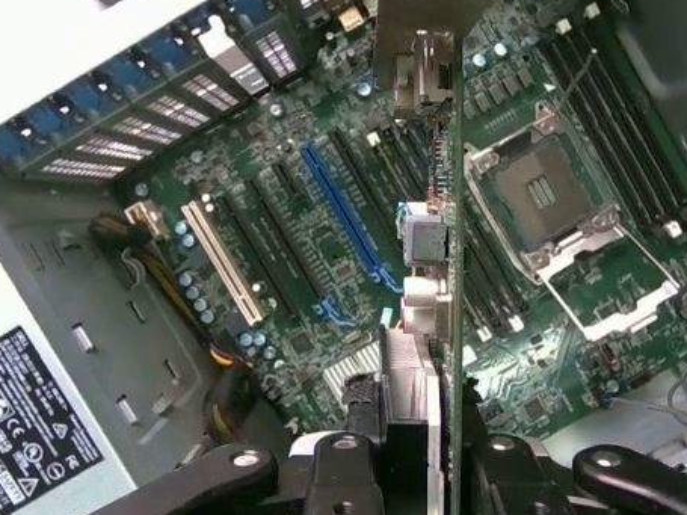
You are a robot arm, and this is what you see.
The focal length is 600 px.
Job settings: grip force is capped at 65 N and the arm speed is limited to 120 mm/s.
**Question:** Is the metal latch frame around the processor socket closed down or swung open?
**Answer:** At least part of it is swung open, with a metal lever frame sticking out to the side of the socket.

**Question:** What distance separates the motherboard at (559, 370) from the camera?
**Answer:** 38.3 centimeters

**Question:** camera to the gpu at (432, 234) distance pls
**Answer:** 13.2 centimeters

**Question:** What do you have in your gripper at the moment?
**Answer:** You are holding a green circuit board, seen edge-on, that looks like an expansion card.

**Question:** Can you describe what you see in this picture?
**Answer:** Your black gripper is holding a circuit board edge-on above a green motherboard inside an open computer case, with expansion slots on the left and a processor socket on the right.

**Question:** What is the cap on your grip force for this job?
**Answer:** 65 N

